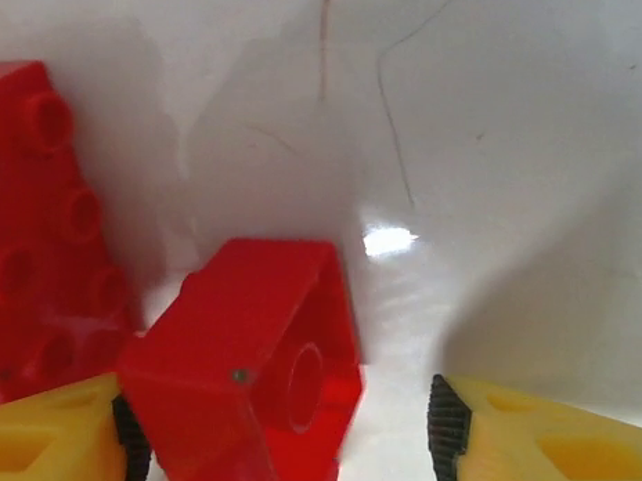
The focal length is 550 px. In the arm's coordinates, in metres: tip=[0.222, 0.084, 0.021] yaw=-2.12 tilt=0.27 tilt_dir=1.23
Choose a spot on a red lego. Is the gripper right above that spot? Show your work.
Red lego: pixel (242, 382)
Spot straight below the gripper: (292, 397)
Error right in the picture ≈ 0.000 m
Error up in the picture ≈ 0.026 m
Picture right, in the arm's axes = (cos(yaw), sin(yaw)) = (cos(-2.12), sin(-2.12)) = (-0.522, -0.853)
Picture up, in the arm's axes = (-sin(yaw), cos(yaw)) = (0.853, -0.522)
Move = error right · picture right + error up · picture up = 0.000 · (-0.522, -0.853) + 0.026 · (0.853, -0.522) = (0.022, -0.014) m
New position = tip + move = (0.222, 0.084) + (0.022, -0.014) = (0.244, 0.070) m
Length of the move = √(0.022² + (-0.014)²) = 0.026 m
Lined up (within 0.02 m)? 0.026 ≥ 0.02, so no
